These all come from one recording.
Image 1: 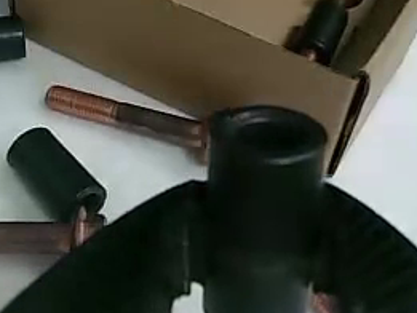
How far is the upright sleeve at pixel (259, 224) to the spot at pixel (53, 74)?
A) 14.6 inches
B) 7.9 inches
B)
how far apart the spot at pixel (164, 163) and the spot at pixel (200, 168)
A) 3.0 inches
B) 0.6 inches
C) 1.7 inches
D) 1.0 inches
B)
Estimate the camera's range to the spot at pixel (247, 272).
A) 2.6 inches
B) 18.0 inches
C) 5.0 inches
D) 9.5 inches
C)
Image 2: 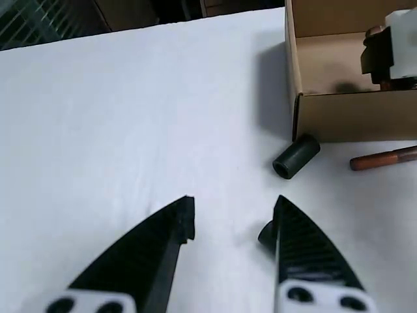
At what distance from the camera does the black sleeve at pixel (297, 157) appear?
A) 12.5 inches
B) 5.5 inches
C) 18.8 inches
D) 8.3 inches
D)
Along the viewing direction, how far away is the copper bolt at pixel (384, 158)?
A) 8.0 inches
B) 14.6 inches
A)
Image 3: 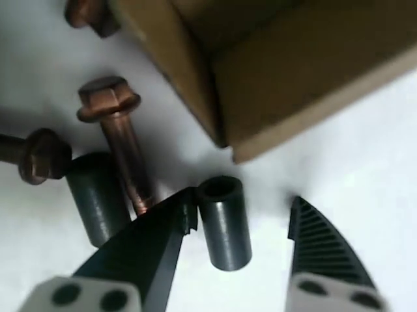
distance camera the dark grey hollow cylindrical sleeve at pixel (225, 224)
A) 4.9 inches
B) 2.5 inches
A)
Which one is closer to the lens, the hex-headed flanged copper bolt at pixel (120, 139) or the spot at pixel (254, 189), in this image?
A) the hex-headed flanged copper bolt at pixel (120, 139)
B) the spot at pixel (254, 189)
A)
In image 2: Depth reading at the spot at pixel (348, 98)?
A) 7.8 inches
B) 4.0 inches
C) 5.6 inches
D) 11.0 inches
A)
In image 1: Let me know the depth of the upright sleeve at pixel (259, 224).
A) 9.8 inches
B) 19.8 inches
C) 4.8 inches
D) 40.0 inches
C)
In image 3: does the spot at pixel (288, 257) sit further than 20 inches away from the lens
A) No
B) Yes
A)
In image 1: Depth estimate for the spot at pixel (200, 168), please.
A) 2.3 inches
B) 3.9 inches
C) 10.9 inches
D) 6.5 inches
C)
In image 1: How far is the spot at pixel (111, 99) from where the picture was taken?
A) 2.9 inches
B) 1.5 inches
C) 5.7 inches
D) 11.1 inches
D)
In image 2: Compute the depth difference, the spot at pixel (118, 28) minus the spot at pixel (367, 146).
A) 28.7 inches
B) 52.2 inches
A)
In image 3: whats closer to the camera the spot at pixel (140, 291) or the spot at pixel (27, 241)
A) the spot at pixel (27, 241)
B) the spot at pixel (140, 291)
B)
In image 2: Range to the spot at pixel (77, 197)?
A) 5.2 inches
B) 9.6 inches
B)
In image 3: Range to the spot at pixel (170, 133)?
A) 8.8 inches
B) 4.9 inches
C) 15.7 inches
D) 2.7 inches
B)
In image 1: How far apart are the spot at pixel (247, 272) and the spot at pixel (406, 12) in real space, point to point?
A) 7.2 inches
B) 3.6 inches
A)
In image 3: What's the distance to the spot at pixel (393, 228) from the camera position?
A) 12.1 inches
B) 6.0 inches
B)
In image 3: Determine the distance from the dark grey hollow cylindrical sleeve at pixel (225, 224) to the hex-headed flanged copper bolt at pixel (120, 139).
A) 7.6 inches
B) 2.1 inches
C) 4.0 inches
B)
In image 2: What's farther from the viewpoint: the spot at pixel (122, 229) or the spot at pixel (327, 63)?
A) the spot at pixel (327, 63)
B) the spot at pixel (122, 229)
A)
